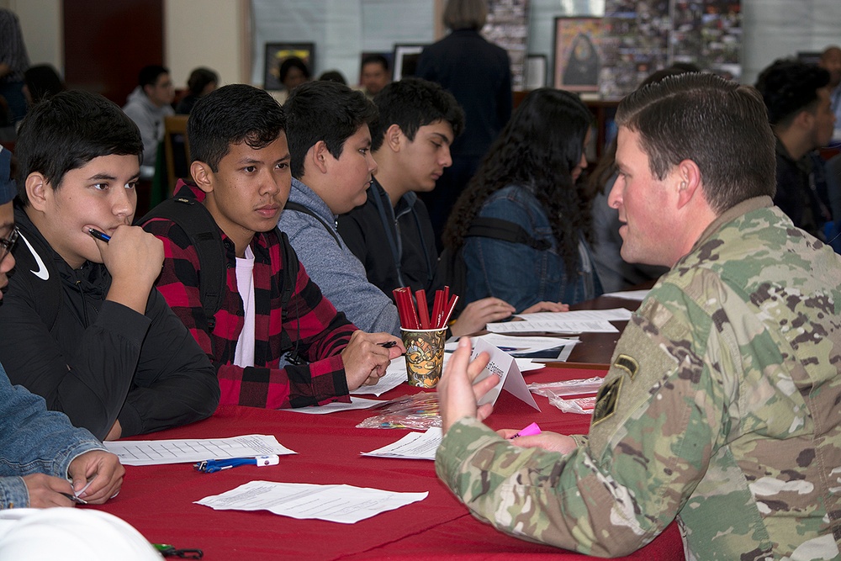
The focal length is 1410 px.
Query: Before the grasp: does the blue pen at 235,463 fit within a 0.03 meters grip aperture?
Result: yes
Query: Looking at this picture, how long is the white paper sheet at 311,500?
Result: 0.31 meters
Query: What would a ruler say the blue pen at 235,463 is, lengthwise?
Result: 0.13 meters
